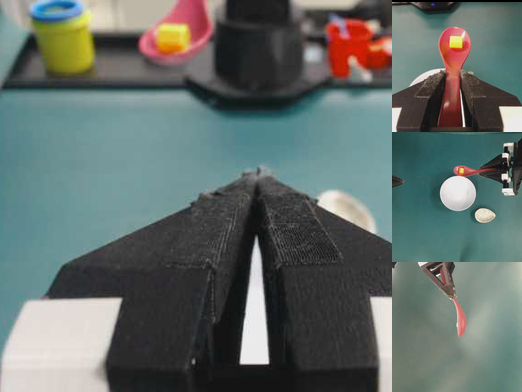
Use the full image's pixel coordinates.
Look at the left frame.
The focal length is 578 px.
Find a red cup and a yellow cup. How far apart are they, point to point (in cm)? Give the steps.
Red cup: at (348, 46), depth ≈ 76.1 cm
Yellow cup: at (63, 35), depth ≈ 70.8 cm
Difference in the image plane ≈ 35.8 cm
Depth difference = 76.1 - 70.8 = 5.3 cm
Total distance = sqrt(difference in the image plane^2 + depth difference^2) = sqrt(35.8^2 + 5.3^2) = 36.2 cm
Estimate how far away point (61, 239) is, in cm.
49.6
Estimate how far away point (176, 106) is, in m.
0.691
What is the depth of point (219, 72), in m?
0.710
